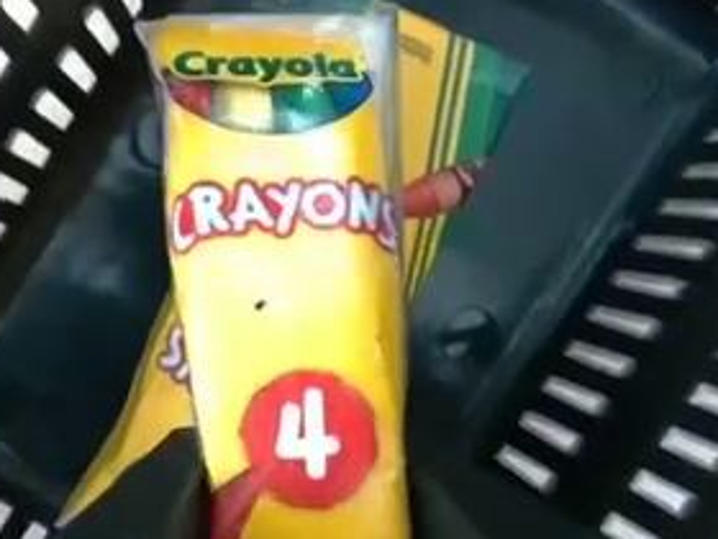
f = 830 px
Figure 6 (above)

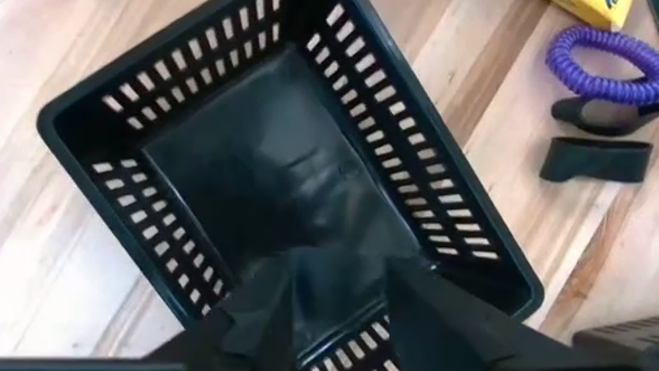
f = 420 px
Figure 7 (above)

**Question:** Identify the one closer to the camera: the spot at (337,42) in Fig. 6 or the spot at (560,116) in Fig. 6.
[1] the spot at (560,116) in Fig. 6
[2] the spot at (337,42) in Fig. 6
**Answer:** [2]

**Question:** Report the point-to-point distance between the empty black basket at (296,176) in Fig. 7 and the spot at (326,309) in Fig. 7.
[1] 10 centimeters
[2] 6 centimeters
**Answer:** [2]

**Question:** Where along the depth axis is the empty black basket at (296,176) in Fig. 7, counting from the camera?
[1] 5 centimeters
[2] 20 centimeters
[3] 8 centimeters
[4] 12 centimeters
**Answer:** [2]

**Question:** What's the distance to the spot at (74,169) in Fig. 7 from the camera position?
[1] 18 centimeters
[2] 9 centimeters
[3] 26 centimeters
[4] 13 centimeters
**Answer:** [4]

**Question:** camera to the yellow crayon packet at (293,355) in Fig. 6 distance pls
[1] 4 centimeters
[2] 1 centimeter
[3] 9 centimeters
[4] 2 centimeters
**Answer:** [3]

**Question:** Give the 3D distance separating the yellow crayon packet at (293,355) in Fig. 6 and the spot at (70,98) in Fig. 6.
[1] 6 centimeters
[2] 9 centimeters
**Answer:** [1]

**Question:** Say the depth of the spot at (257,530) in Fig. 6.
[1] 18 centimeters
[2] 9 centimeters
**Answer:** [2]

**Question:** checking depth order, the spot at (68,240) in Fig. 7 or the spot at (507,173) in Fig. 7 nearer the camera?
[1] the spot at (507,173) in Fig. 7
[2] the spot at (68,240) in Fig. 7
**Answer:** [2]

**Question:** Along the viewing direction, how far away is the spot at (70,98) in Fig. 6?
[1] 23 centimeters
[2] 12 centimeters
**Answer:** [2]

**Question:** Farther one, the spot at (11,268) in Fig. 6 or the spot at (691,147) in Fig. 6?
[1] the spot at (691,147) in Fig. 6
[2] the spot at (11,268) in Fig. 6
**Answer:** [1]

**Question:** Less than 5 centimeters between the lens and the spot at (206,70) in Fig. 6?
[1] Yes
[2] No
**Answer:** [2]

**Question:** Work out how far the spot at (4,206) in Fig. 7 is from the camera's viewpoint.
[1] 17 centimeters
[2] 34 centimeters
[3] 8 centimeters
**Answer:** [1]

